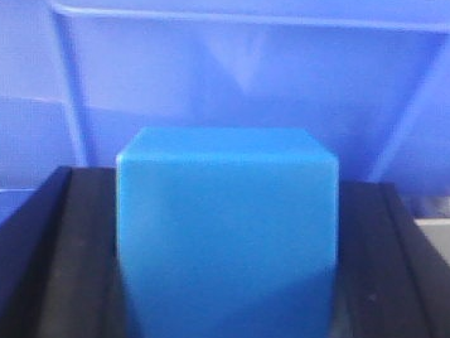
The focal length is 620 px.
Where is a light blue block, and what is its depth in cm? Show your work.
Location: (230, 208)
Opposite edges: (119, 250), (335, 250)
Size in the image = 335 − 119 = 216 px
Physical size ≈ 3.3 cm
Depth = focal length × physical size / size in the image = 620 × 3.3 / 216 = 9.5 cm
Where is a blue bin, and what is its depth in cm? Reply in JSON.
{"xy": [429, 20], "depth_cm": 19.0}
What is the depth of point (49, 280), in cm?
8.8
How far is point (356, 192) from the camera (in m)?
0.110
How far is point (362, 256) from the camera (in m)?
0.092
